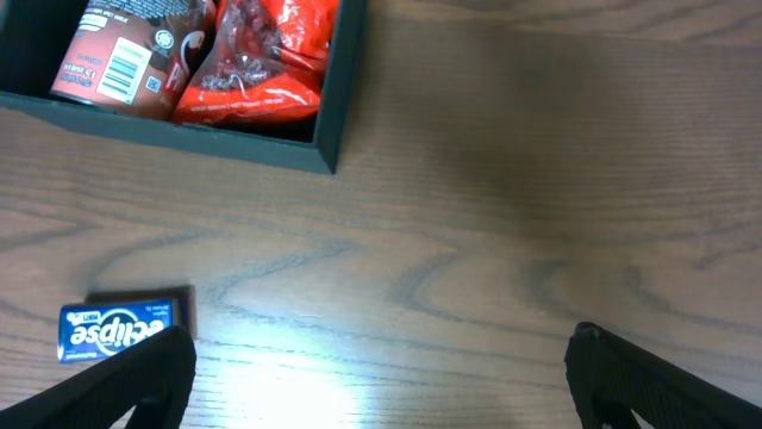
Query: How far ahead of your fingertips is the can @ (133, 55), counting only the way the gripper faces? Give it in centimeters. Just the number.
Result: 18.2
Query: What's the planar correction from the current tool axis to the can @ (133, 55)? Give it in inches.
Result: left by 6.0 and up by 2.4
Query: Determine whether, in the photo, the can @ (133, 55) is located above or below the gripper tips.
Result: above
